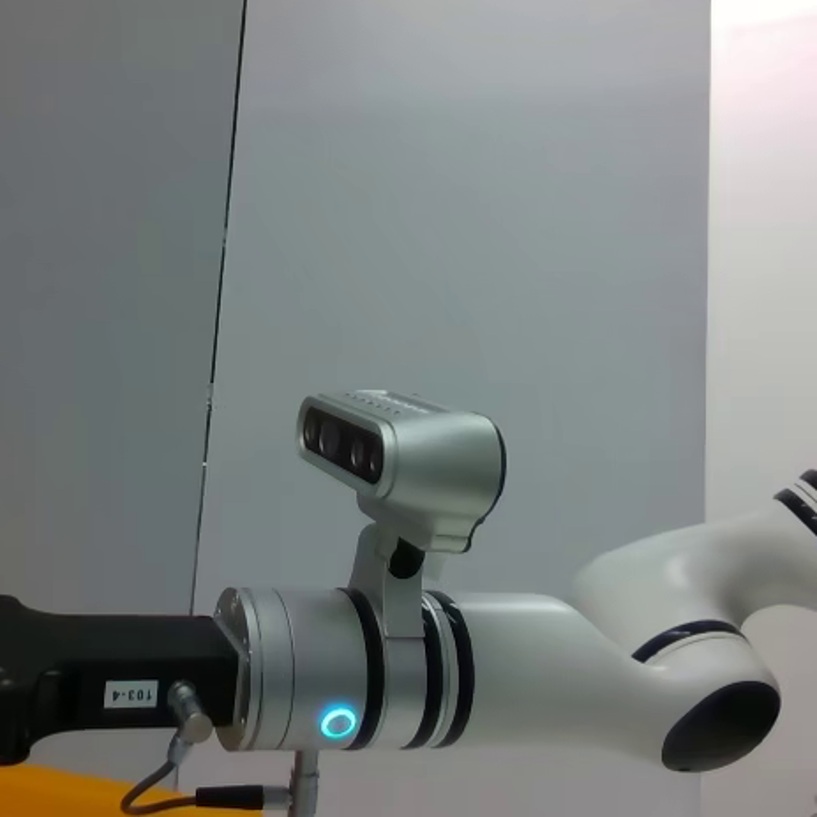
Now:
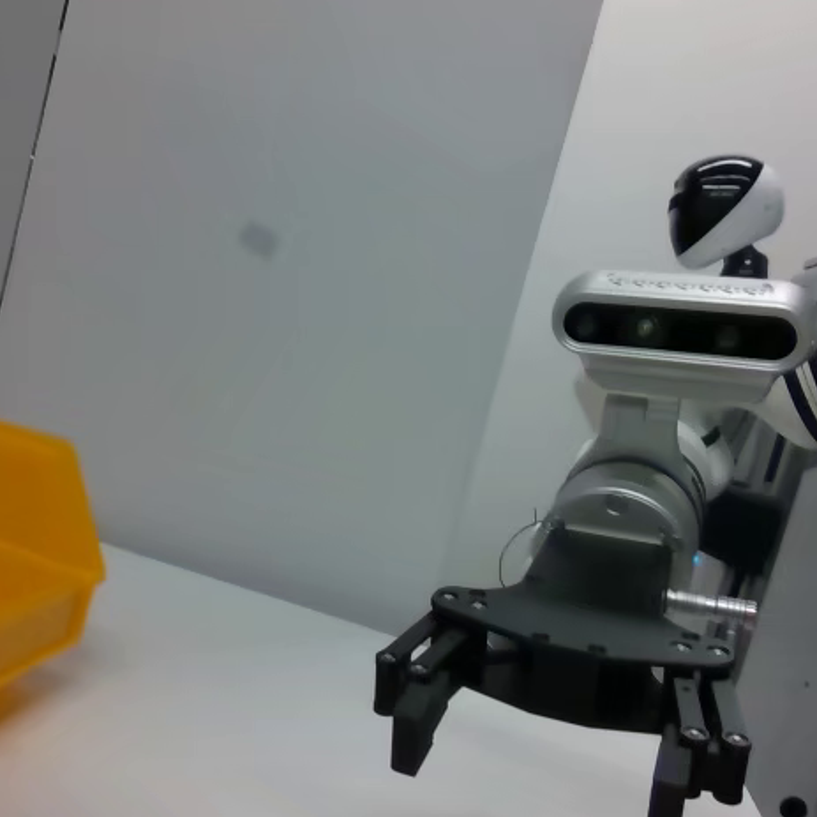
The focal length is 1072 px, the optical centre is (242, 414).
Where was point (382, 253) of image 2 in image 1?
[548, 558]
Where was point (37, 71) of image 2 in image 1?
[195, 449]
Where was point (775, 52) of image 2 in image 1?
out of view
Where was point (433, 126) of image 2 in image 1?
[569, 429]
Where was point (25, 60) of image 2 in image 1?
[182, 443]
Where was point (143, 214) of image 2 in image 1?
[308, 559]
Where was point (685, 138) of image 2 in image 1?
out of view
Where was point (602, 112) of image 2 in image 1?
[765, 368]
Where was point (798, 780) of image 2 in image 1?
out of view
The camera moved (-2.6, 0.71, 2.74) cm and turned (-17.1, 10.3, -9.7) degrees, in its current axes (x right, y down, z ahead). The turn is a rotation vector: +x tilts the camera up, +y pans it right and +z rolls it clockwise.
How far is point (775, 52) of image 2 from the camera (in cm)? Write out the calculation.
Match in image 1: out of view, so can't triangulate
Depth by eye ≈ 225.4 cm
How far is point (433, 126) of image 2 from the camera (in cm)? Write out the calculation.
Match in image 1: (569, 429)
Lens distortion: small
Corrected for the turn = (569, 429) rotated by (17.1, -10.3, 9.7) degrees = (394, 147)
Parallax in x = 394 - 433 = -39 px
Pixels from centre = 394 - 242 = 152 px
Depth = (focal length · move right - pixels from centre · move ahead) / parallax = (1072 · (-2.6) - 152 · 2.74) / (-39) = (-2787.2 - 416.48) / (-39) = -3203.68 / (-39) = 82.1 cm
